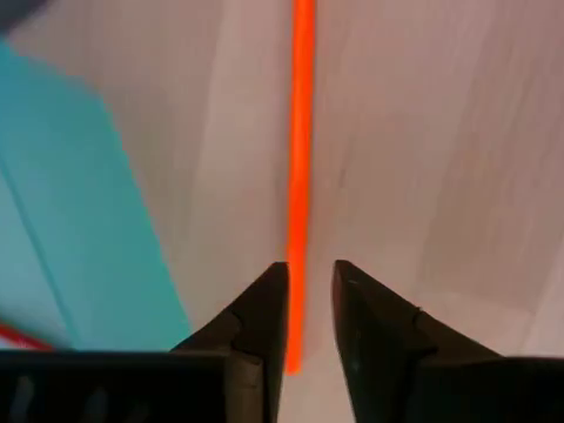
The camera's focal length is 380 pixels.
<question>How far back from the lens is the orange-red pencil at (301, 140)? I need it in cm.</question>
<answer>14.5 centimetres</answer>
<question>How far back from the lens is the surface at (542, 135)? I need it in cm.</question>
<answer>13.8 centimetres</answer>
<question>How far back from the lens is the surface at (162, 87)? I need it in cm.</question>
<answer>15.7 centimetres</answer>
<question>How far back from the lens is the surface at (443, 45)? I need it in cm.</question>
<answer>13.8 centimetres</answer>
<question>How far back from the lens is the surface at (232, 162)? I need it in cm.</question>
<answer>15.7 centimetres</answer>
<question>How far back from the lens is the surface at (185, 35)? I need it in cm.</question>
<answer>15.2 centimetres</answer>
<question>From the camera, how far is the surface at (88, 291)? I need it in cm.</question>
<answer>17.7 centimetres</answer>
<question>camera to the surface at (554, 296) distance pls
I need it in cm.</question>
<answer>14.6 centimetres</answer>
